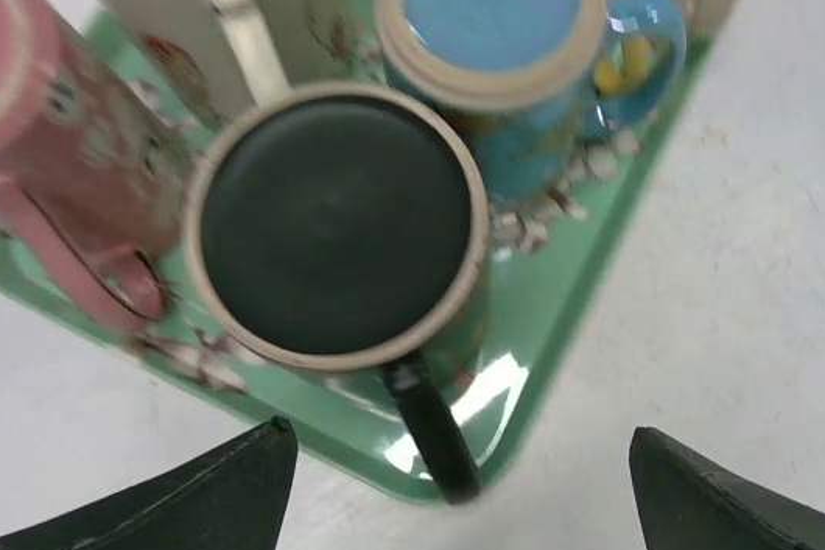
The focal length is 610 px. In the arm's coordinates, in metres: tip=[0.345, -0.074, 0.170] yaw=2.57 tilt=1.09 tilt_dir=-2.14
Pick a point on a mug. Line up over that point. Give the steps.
Mug: pixel (86, 173)
Where the gripper would land: (471, 460)
Offset right in the image ≈ -0.157 m
Offset up in the image ≈ 0.112 m
Image right, in the arm's axes = (cos(yaw), sin(yaw)) = (cos(2.57), sin(2.57)) = (-0.841, 0.541)
Image up, in the arm's axes = (-sin(yaw), cos(yaw)) = (-0.541, -0.841)
Move = offset right × image right + offset up × image up = -0.157 × (-0.841, 0.541) + 0.112 × (-0.541, -0.841) = (0.071, -0.179) m
Goal = tip + move = (0.345, -0.074) + (0.071, -0.179) = (0.416, -0.253) m
Length of the move = √(0.071² + (-0.179)²) = 0.193 m
Lined up before the move (within 0.02 m)? 0.193 ≥ 0.02, so no
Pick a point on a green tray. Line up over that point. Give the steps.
Green tray: pixel (547, 271)
Where the gripper would land: (471, 460)
Offset right in the image ≈ 0.036 m
Offset up in the image ≈ 0.101 m
Image right, in the arm's axes = (cos(yaw), sin(yaw)) = (cos(2.57), sin(2.57)) = (-0.841, 0.541)
Image up, in the arm's axes = (-sin(yaw), cos(yaw)) = (-0.541, -0.841)
Move = offset right × image right + offset up × image up = 0.036 × (-0.841, 0.541) + 0.101 × (-0.541, -0.841) = (-0.085, -0.065) m
Goal = tip + move = (0.345, -0.074) + (-0.085, -0.065) = (0.260, -0.139) m
Length of the move = √((-0.085)² + (-0.065)²) = 0.107 m
Lined up before the move (within 0.02 m)? 0.107 ≥ 0.02, so no
